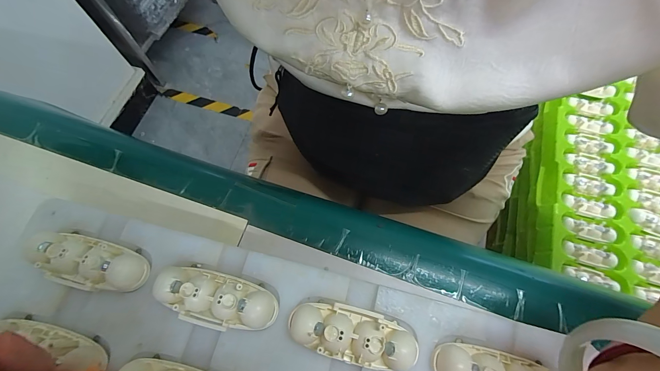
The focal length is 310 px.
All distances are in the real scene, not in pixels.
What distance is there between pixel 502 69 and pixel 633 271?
1.089ft

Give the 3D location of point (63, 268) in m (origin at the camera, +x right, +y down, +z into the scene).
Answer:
(-0.138, 0.043, 0.161)

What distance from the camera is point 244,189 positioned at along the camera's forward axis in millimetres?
209

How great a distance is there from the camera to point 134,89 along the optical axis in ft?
3.712

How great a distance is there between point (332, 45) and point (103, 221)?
17.6 centimetres

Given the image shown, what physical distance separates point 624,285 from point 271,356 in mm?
400

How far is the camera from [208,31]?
1.361 meters

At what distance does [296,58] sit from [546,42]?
0.146m

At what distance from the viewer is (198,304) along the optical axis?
15.6cm

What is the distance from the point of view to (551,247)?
356 mm

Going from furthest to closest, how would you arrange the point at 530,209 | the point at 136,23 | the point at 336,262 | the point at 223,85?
the point at 223,85 > the point at 136,23 > the point at 530,209 > the point at 336,262

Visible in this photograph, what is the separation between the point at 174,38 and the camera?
4.253 feet

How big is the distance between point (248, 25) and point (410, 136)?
0.524 feet

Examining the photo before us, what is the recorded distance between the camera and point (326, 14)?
0.201 meters

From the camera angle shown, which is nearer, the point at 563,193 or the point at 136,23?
the point at 563,193

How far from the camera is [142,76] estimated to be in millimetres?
1151

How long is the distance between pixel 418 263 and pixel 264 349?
10.0cm

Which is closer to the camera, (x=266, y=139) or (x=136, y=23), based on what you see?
(x=266, y=139)

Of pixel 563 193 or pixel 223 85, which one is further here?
pixel 223 85

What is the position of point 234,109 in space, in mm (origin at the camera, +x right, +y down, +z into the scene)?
(-371, -295, 1218)

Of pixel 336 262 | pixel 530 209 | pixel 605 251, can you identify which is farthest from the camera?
pixel 530 209

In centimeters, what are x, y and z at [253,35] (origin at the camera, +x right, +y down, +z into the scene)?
(-4.7, -9.3, 19.3)

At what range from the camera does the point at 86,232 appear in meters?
0.178
